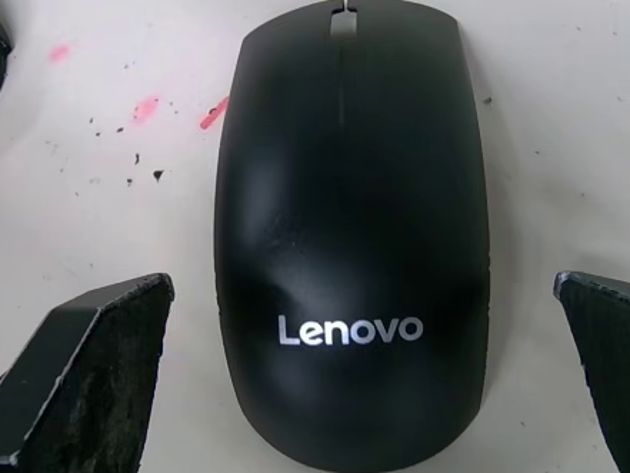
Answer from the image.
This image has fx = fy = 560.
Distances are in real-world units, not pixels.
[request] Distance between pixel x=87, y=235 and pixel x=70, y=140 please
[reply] Roughly 1.2in in a straight line.
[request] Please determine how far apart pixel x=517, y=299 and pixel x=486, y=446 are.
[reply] They're about 1.3in apart.
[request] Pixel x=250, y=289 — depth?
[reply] It's roughly 4.3in from the lens.
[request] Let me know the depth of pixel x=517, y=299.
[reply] About 4.8in.
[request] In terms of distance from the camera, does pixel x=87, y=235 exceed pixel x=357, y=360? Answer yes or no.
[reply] yes
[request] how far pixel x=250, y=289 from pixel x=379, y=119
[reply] The distance is about 1.8in.
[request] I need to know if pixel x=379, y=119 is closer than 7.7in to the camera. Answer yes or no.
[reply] yes
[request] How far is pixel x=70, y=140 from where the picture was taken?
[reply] Pixel x=70, y=140 sits about 6.0in away.
